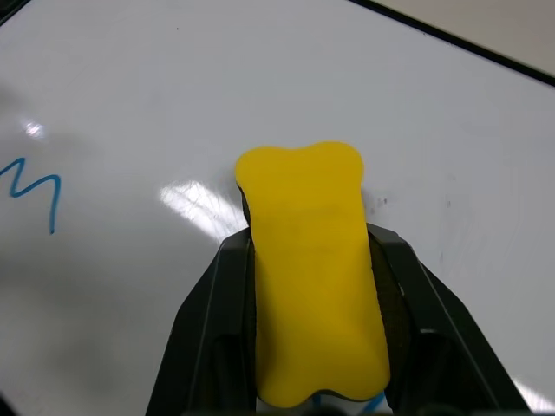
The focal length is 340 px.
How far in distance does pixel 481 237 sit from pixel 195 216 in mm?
102

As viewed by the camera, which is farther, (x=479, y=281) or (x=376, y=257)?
(x=479, y=281)

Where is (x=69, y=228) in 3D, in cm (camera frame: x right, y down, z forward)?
(-7.8, 0.8, 13.0)

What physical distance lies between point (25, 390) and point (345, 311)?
0.362ft

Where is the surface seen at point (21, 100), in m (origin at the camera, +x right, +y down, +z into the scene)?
(-0.111, -0.048, 0.149)

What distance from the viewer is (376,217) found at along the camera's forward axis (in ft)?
0.401

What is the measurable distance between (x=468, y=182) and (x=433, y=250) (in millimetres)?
30

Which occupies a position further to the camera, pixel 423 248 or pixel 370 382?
pixel 423 248

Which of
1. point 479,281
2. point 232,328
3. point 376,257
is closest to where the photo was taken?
point 232,328

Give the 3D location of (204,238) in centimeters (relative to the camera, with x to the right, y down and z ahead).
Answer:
(-2.5, 1.1, 12.5)

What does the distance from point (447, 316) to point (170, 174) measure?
0.106 meters

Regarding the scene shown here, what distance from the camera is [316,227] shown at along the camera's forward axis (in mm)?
88

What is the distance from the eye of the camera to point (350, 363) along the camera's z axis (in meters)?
0.073

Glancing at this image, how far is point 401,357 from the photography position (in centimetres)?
6.6

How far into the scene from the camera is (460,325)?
63mm

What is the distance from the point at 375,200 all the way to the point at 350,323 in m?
0.059

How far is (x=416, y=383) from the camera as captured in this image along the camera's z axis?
0.065 m

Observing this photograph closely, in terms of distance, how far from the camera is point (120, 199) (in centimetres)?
13.2

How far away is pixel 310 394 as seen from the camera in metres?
0.073

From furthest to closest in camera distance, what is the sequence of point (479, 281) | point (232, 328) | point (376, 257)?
point (479, 281), point (376, 257), point (232, 328)

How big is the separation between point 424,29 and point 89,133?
15.4cm

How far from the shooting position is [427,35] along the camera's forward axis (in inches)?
5.59

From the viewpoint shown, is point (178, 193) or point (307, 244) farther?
point (178, 193)
